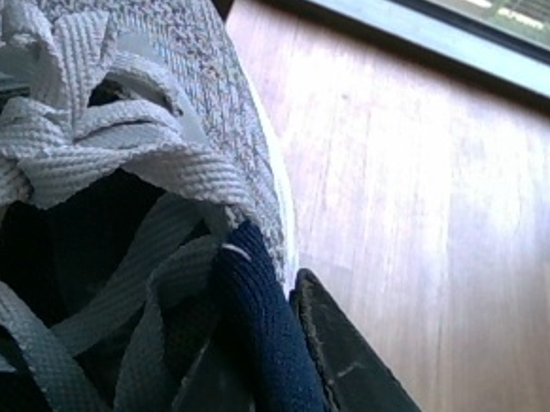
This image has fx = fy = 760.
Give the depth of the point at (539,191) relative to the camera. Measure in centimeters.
104.7 centimeters.
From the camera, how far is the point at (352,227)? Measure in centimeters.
I'd estimate 89.4 centimeters.
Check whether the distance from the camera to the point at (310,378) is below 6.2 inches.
Yes
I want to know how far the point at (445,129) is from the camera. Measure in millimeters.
Its depth is about 1050 millimeters.
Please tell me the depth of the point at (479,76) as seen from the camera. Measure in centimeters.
That's 108.3 centimeters.
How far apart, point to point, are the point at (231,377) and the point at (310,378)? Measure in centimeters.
It's about 0.8 centimeters.
